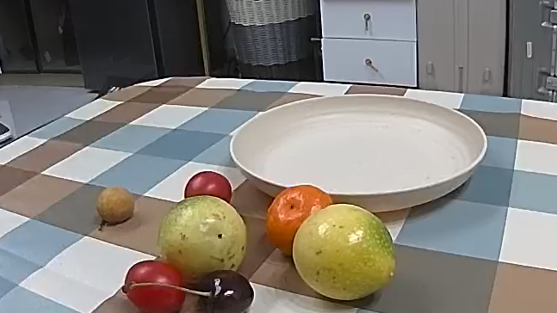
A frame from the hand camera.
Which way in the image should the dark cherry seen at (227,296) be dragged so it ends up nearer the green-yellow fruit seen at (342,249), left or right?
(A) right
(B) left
A
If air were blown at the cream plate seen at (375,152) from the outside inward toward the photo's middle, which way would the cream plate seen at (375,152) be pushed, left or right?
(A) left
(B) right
A
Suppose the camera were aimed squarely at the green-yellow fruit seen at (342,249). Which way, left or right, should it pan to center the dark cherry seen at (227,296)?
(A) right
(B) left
B
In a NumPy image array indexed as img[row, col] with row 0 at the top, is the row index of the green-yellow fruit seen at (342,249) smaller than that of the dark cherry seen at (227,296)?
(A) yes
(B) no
A
